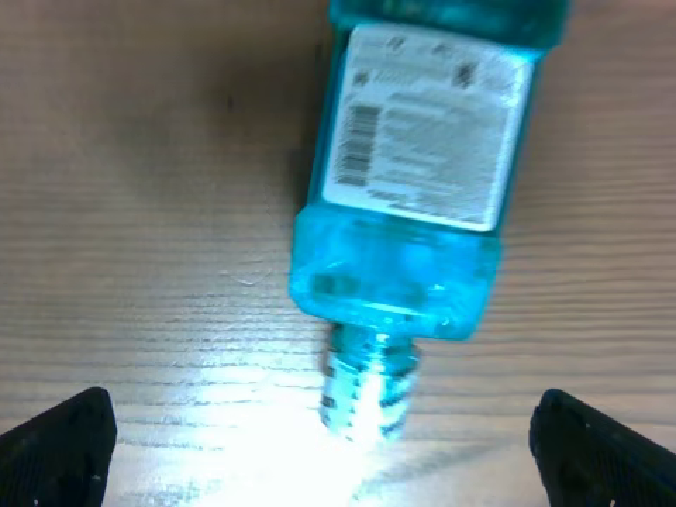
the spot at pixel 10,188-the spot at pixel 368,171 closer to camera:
The spot at pixel 368,171
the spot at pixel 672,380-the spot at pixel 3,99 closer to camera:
The spot at pixel 3,99
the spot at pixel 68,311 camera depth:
6.8 in
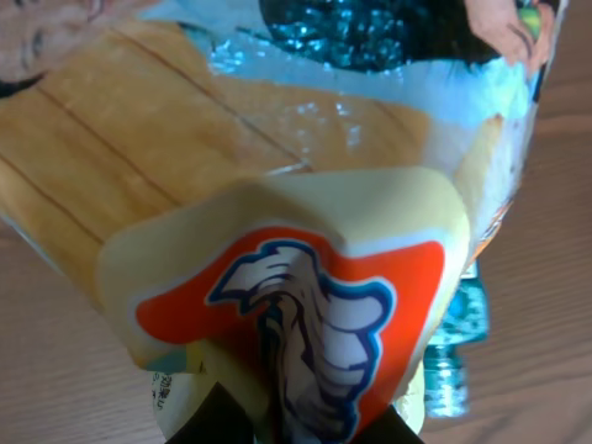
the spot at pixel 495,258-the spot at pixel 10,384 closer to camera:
The spot at pixel 10,384
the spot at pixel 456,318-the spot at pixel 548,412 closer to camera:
The spot at pixel 456,318
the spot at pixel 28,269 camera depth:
9.0 in
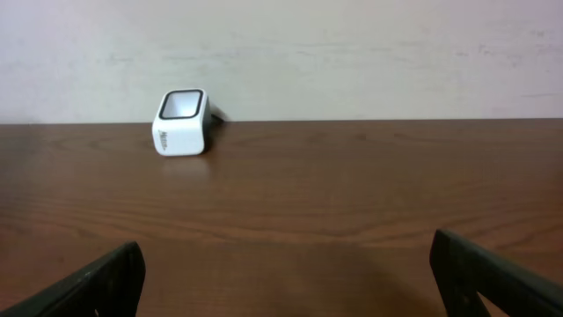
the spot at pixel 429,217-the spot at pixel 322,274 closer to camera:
The spot at pixel 322,274
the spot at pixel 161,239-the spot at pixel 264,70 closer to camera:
The spot at pixel 161,239
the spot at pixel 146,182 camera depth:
17.2 in
